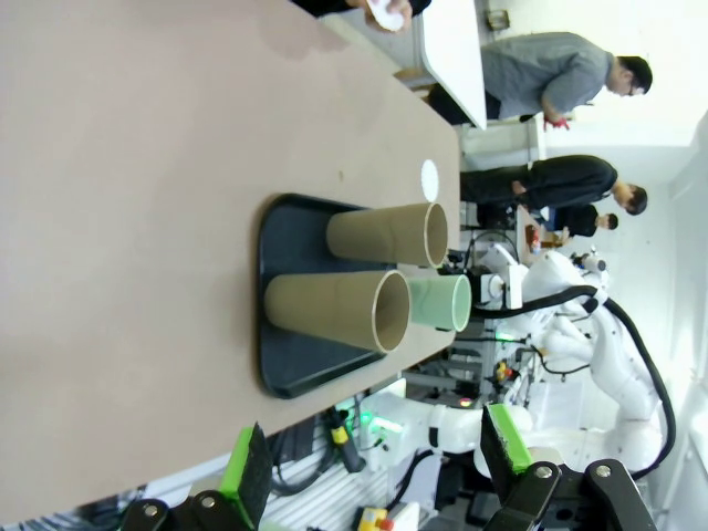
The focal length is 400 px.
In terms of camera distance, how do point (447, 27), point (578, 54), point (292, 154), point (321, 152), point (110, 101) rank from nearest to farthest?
point (110, 101) → point (292, 154) → point (321, 152) → point (447, 27) → point (578, 54)

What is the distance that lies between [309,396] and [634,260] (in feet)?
14.433

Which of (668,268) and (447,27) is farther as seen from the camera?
(668,268)

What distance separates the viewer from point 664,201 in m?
3.395

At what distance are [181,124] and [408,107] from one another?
0.559m

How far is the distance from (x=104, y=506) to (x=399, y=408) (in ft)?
2.394

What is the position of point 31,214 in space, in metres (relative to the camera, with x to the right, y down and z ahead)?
(-0.257, -0.046, 0.243)

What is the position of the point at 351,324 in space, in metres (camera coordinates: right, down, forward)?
(-0.004, 0.052, 0.393)

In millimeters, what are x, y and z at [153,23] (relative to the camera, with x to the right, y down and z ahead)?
(-202, -249, 312)

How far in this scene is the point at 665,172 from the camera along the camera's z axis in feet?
10.166

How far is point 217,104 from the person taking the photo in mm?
397

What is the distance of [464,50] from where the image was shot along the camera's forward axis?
116.0 cm

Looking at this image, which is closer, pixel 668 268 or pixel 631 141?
pixel 631 141

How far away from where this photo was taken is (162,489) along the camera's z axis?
0.488 m

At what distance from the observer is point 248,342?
0.455 metres

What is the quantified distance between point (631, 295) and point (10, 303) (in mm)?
4768

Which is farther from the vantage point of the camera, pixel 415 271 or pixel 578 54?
pixel 578 54

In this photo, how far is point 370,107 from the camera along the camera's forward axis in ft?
2.189

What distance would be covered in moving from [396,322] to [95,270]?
317 millimetres

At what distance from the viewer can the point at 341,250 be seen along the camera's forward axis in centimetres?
56.9

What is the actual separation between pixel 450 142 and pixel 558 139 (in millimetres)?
2956

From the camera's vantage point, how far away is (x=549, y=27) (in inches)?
115.46

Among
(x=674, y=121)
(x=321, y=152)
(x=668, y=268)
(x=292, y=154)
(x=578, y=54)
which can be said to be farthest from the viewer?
(x=668, y=268)
